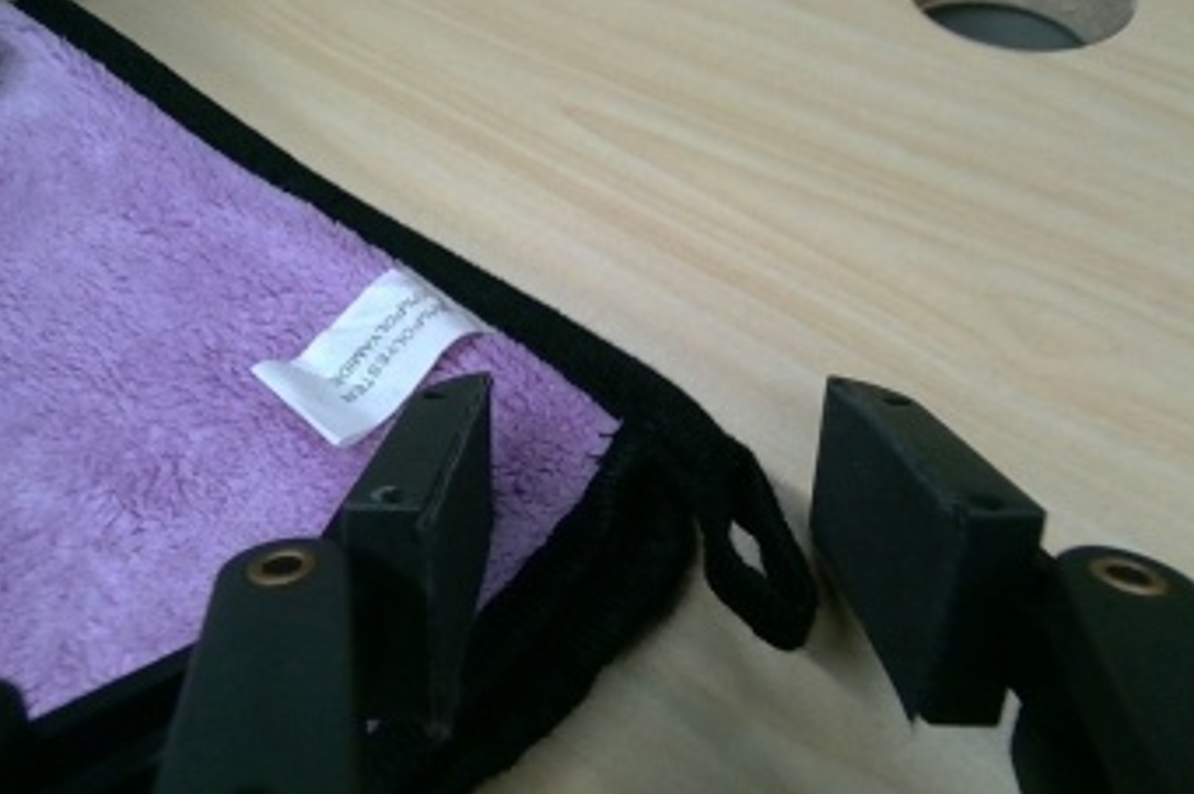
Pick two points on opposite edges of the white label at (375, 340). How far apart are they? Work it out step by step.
Physical size ~ 2.9 cm
Endpoints: (298, 411), (436, 287)
Size in pixels = sqrt((436 - 298)**2 + (411 - 287)**2) = 186 px
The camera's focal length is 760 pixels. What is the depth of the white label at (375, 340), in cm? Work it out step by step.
Depth = focal length * physical size / size in pixels = 760 * 2.9 / 186 = 11.8 cm
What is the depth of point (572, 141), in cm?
16.1
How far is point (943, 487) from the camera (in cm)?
6.8
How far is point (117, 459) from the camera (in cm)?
11.5
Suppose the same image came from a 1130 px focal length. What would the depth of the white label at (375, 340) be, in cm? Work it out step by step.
Depth = focal length * physical size / size in pixels = 1130 * 2.9 / 186 = 17.6 cm
